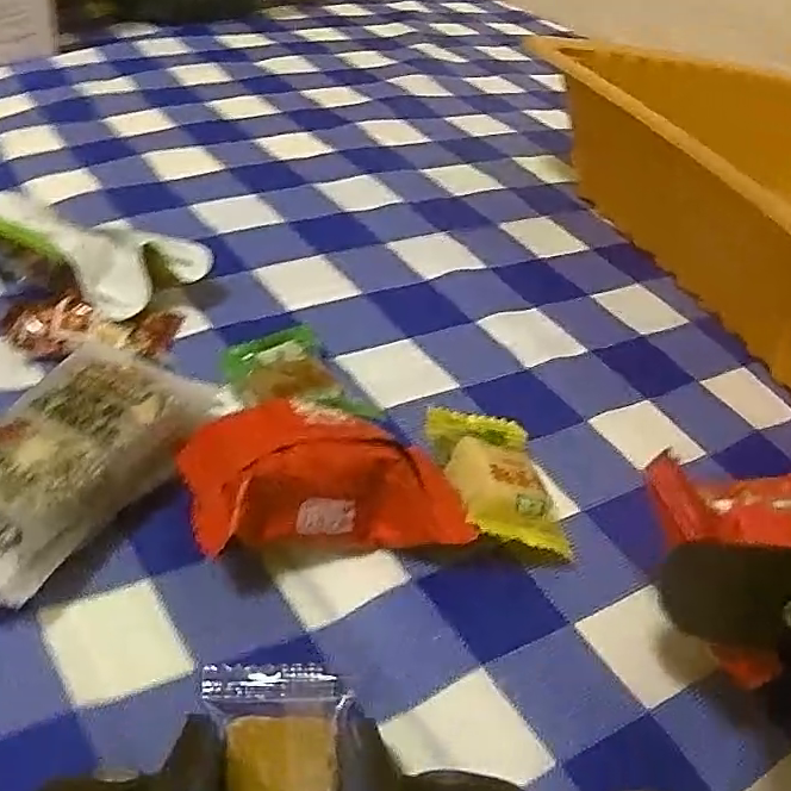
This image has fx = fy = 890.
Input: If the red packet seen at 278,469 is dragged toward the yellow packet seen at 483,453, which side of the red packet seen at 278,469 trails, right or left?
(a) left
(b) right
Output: (a)
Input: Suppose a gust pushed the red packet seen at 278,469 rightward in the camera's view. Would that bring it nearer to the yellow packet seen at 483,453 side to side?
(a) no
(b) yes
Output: (b)
